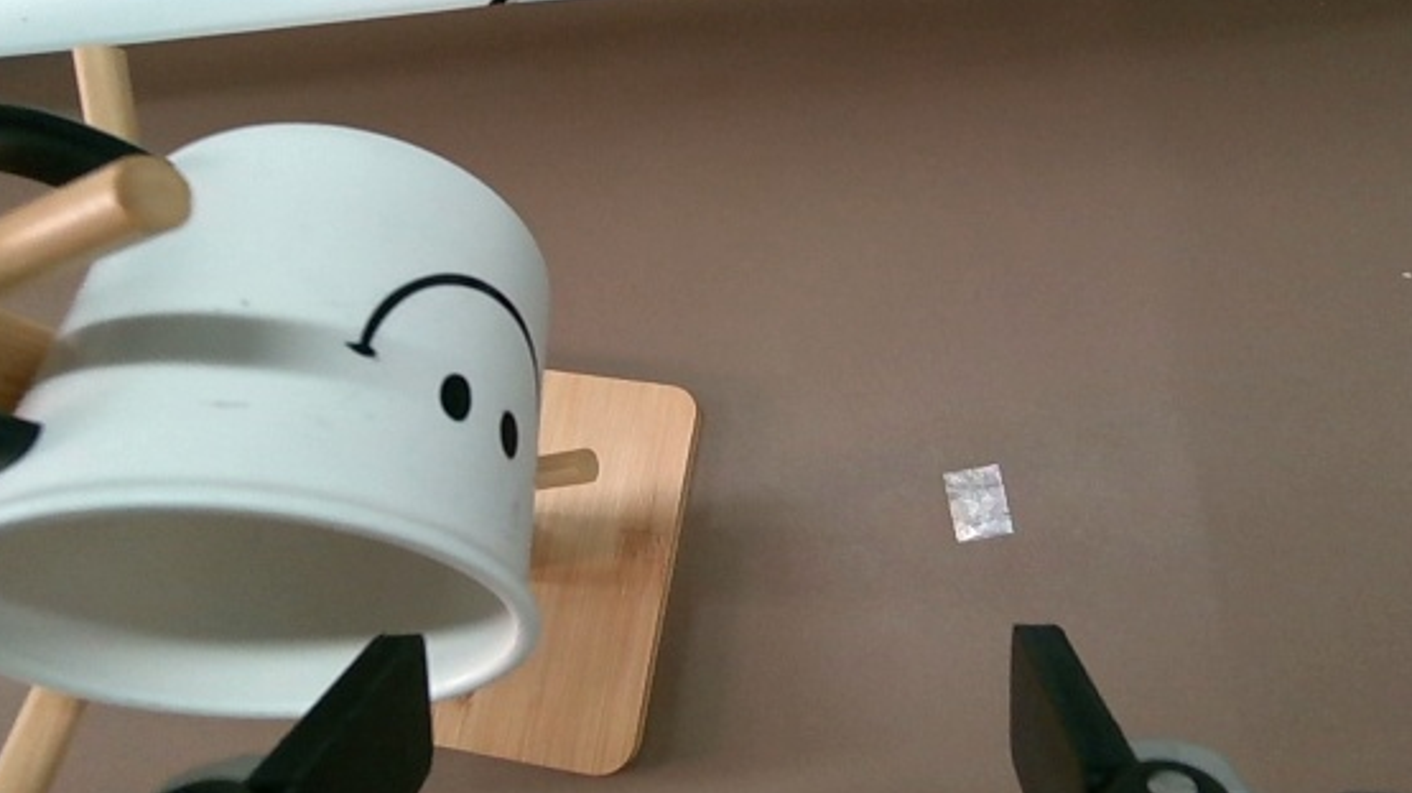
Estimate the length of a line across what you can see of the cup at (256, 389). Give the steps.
Real span ≈ 12.2 cm
Endpoints: (248, 717), (263, 126)
Span in the image = √((263 - 248)² + (717 - 126)²) = 591 px
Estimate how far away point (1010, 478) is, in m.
0.42
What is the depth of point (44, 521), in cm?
13.8
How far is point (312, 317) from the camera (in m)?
0.16
